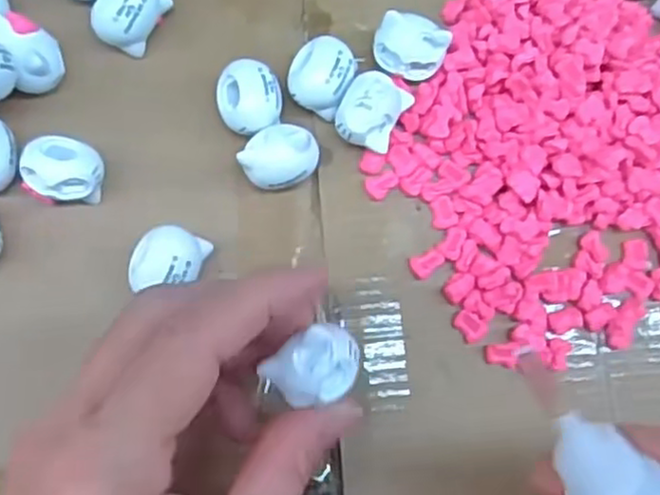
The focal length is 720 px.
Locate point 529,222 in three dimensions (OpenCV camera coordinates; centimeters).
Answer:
(7.0, -0.9, 25.0)

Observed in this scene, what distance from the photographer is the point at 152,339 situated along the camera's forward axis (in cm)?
17.4

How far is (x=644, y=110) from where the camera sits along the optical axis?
262mm

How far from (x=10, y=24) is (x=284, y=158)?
0.101 metres

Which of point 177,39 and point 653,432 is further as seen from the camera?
point 177,39

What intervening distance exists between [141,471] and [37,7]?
180 millimetres

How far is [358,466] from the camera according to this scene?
0.795 ft

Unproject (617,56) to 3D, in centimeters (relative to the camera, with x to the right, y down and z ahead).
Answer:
(10.6, -7.0, 26.4)

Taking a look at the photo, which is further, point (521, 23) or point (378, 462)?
point (521, 23)

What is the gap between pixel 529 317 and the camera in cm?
25.4

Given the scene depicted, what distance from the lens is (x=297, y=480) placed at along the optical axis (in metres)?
0.193

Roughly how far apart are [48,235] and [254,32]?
105 mm

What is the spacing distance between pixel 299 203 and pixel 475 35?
9.2 centimetres

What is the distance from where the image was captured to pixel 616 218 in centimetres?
26.6

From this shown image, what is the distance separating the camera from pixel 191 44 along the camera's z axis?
10.50 inches

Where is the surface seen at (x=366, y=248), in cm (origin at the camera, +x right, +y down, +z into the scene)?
(1.3, 0.0, 25.5)

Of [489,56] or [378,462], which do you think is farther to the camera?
[489,56]

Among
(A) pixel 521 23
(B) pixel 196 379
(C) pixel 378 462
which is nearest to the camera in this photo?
(B) pixel 196 379

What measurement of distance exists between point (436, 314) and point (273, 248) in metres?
0.062

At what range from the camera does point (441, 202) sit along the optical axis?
0.258 m

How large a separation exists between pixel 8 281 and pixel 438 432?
15.6 cm

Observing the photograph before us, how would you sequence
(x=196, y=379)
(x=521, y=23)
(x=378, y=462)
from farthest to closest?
(x=521, y=23) > (x=378, y=462) > (x=196, y=379)

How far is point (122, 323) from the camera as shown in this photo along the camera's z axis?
0.595 feet
